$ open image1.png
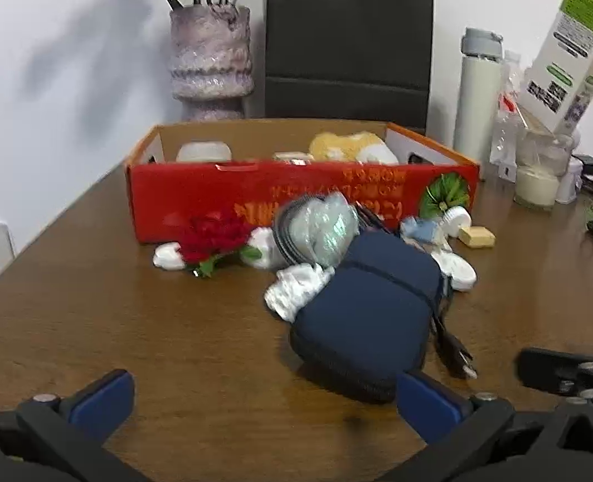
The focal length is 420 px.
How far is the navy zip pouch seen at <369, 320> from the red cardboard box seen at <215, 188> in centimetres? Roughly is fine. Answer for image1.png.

18 centimetres

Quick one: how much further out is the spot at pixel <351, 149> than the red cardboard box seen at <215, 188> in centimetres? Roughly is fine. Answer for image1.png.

18 centimetres

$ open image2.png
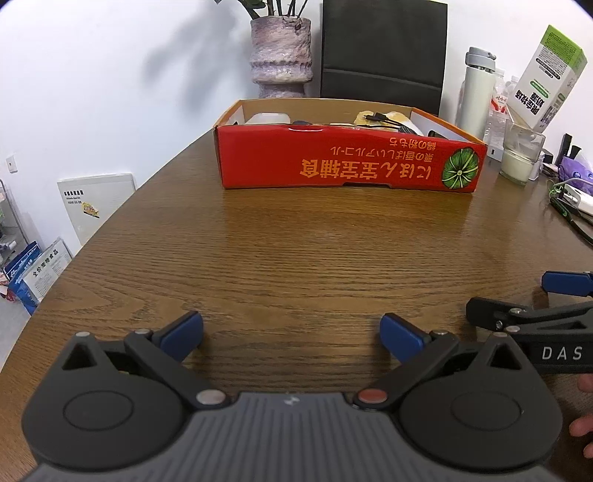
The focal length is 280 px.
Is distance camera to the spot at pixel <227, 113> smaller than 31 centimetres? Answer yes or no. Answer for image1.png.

no

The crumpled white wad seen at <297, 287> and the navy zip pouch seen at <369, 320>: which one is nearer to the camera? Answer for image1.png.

the navy zip pouch

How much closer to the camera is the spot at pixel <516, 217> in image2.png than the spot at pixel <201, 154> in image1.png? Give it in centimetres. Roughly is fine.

20 centimetres

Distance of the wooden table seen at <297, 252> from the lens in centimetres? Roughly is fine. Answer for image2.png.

21 centimetres

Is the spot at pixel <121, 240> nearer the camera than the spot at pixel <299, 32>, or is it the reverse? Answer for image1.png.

the spot at pixel <121, 240>

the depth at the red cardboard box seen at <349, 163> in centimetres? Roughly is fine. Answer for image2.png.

28 centimetres

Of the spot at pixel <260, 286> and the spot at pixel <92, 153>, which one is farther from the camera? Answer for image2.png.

the spot at pixel <92, 153>

